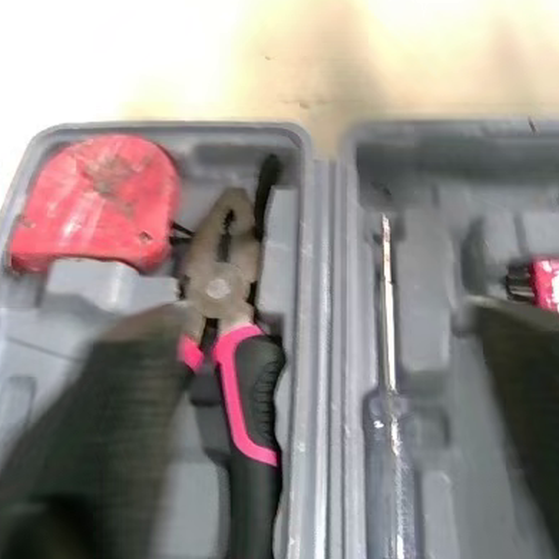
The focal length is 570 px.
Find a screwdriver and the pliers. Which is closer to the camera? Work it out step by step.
Screwdriver: at (389, 469), depth ~ 16.3 cm
Pliers: at (221, 268), depth ~ 18.9 cm
Comparison: 16.3 < 18.9
Answer: screwdriver
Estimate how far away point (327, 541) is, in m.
0.149
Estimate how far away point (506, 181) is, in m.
0.213
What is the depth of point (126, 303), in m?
0.188
